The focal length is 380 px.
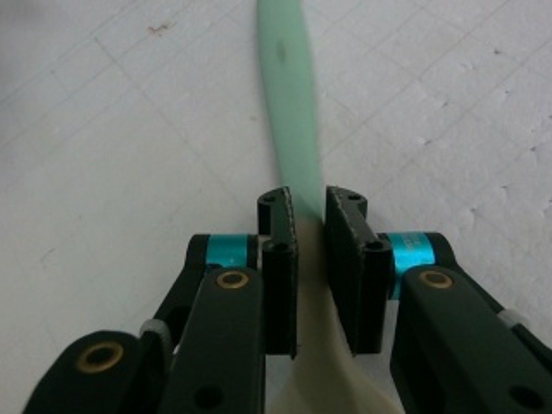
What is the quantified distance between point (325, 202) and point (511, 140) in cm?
5.9

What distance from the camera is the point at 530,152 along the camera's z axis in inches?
4.14

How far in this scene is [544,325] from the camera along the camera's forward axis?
3.52 inches

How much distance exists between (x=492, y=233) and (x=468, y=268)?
0.012 metres

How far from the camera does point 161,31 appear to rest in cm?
15.8

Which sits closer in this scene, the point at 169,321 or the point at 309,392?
the point at 169,321

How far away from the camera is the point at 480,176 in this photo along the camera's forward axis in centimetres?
10.6

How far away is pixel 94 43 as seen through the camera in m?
0.165

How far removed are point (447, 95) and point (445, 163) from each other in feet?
0.078

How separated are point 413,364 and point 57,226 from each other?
0.123 m

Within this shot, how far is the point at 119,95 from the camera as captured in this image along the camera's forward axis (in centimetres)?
14.9

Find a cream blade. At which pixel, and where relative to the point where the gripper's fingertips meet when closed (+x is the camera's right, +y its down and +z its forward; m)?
[319, 383], offset (0.004, 0.039, -0.017)

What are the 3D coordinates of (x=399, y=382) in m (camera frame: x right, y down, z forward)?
(0.023, 0.033, 0.070)

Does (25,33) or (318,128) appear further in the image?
(25,33)

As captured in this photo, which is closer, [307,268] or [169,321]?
[169,321]

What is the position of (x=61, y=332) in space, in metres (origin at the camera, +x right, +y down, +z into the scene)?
(-0.068, 0.039, 0.116)

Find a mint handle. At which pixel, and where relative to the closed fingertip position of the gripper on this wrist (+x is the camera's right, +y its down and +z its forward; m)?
[290,104], offset (-0.002, -0.042, 0.017)

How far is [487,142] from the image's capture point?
4.28 inches

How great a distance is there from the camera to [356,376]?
0.094 metres
